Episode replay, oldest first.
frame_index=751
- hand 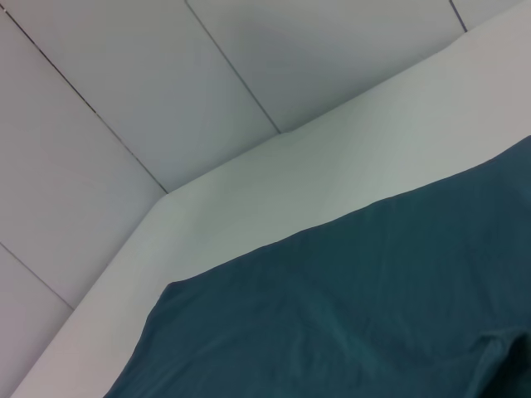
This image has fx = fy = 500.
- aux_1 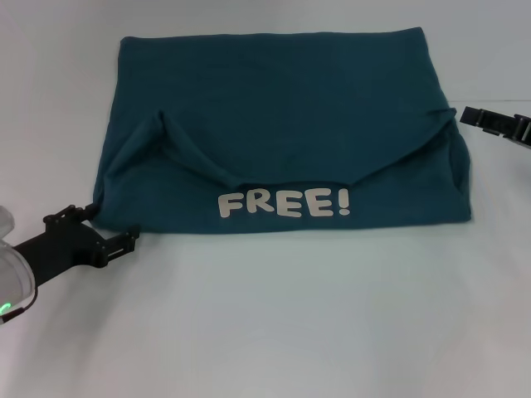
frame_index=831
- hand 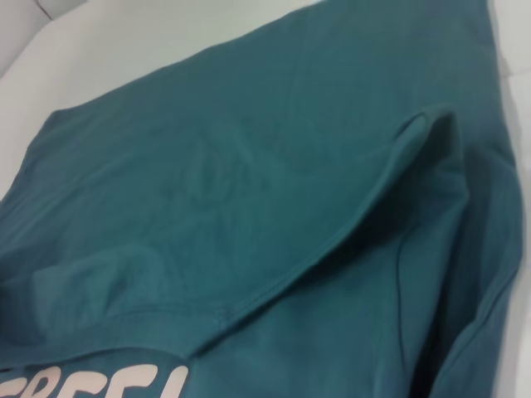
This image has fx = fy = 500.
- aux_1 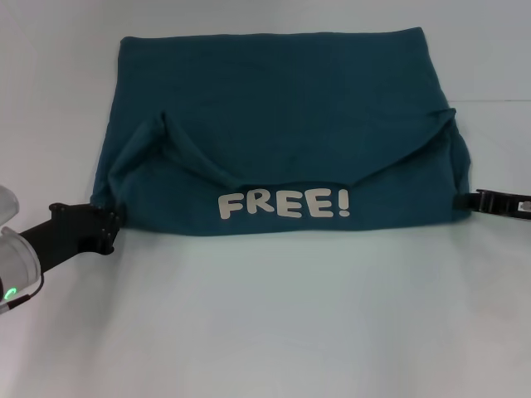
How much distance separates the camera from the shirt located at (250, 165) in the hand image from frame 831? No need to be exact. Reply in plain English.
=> 385 mm, roughly.
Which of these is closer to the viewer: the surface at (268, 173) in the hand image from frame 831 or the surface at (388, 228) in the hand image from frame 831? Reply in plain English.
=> The surface at (388, 228) in the hand image from frame 831, I think.
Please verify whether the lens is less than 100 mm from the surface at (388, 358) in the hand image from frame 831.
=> No.
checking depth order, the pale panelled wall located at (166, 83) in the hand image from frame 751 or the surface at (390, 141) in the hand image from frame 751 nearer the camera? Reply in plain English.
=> The closer one is the surface at (390, 141) in the hand image from frame 751.
